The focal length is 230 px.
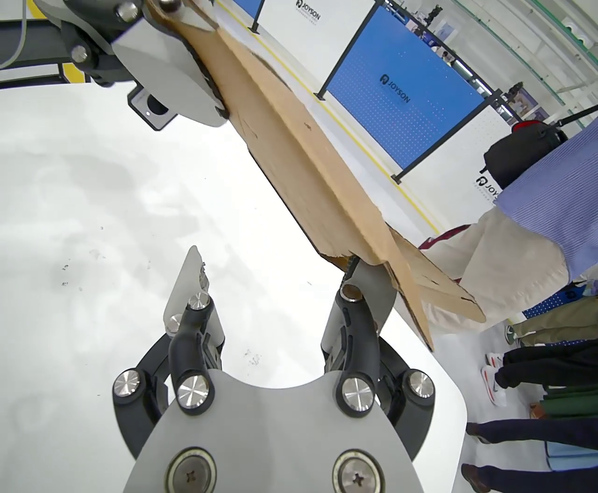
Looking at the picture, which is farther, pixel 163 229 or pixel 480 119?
pixel 480 119

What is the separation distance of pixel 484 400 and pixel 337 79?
331.8 cm

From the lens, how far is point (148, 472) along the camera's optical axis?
0.04m

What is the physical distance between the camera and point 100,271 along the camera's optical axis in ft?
0.90

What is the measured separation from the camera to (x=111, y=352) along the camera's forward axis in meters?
0.24

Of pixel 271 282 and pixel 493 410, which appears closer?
pixel 271 282

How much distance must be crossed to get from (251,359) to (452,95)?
2.82 meters

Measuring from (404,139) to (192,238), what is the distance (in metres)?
2.76

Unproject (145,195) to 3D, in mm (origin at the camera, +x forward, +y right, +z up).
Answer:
(351, -219, 68)

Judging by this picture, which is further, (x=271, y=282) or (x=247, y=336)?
(x=271, y=282)

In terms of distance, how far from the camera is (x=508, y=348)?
76.81 inches

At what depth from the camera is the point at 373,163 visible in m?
2.44

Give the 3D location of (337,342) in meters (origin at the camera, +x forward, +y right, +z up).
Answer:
(0.083, 0.019, -0.039)

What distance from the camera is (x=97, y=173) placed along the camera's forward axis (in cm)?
33.4

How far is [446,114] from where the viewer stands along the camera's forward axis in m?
2.08

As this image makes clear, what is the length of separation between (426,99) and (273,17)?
212.1cm

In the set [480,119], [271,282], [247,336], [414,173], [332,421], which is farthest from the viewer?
[414,173]

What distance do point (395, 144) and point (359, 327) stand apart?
2920 millimetres

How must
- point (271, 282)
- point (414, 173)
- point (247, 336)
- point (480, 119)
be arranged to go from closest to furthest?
point (247, 336) → point (271, 282) → point (480, 119) → point (414, 173)

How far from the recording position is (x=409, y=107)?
7.374ft

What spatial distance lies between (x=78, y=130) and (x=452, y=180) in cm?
294.5

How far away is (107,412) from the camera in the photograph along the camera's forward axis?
213 millimetres

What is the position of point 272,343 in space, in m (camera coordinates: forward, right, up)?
(0.324, -0.020, -0.152)
